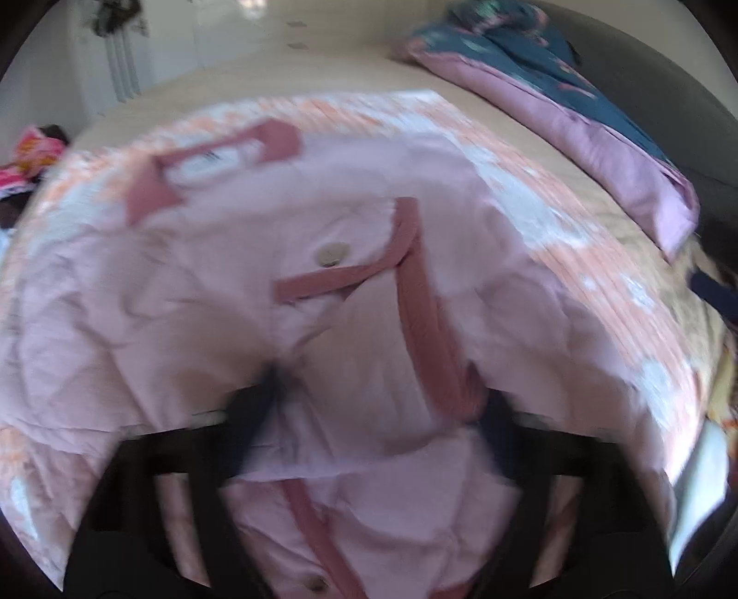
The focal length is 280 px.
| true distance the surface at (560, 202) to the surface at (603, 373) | 28.9 centimetres |
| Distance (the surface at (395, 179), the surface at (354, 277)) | 10.9 centimetres |
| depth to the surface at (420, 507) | 11.6 centimetres |
